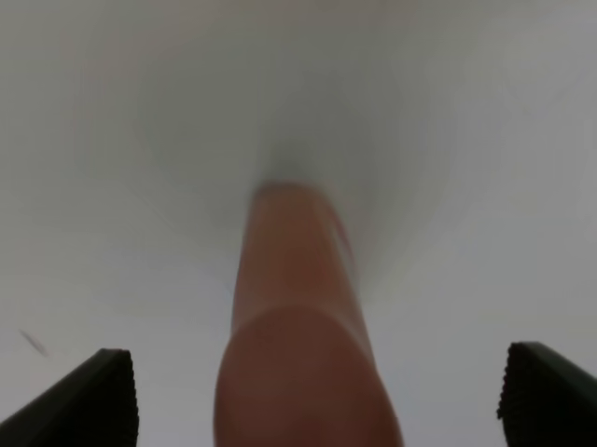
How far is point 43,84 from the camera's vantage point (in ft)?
0.519

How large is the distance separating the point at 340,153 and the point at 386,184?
1.8cm

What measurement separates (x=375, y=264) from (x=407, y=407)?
2.32 inches

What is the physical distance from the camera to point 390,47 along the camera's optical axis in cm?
15.5

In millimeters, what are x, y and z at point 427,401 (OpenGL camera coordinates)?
(46, -65, -202)

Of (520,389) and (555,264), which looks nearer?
(520,389)

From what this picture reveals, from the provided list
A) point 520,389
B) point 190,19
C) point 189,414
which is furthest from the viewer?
point 189,414

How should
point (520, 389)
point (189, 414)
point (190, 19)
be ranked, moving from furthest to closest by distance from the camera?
point (189, 414)
point (190, 19)
point (520, 389)

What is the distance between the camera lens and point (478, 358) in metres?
0.196

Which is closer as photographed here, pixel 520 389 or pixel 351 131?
pixel 520 389

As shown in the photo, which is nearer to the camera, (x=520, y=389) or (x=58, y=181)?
(x=520, y=389)

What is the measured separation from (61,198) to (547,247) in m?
0.150

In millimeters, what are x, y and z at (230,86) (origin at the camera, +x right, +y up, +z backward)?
(-18, 37, -157)

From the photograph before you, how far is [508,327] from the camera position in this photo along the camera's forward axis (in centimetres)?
19.2

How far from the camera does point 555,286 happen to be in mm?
185

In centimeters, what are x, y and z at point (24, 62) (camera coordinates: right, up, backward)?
(-7.4, 4.3, -15.6)

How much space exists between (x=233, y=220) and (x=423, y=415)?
9.9 centimetres

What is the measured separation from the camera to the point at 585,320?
18.8 cm

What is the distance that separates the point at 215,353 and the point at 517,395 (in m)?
0.107

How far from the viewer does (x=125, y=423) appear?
0.110 metres

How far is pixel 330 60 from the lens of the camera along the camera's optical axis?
6.12 inches

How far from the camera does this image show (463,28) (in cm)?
15.3
